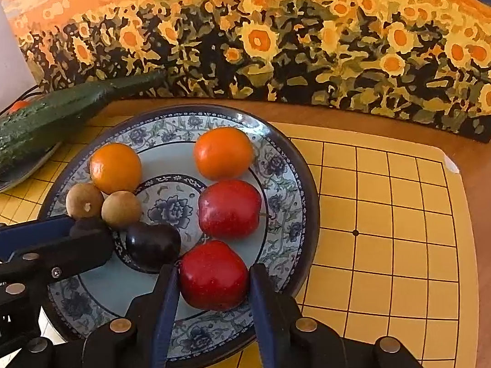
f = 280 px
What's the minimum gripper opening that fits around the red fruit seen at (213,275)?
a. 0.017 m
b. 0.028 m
b
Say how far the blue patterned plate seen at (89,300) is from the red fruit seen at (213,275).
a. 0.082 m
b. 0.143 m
a
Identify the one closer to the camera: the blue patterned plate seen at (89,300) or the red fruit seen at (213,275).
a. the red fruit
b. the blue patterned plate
a
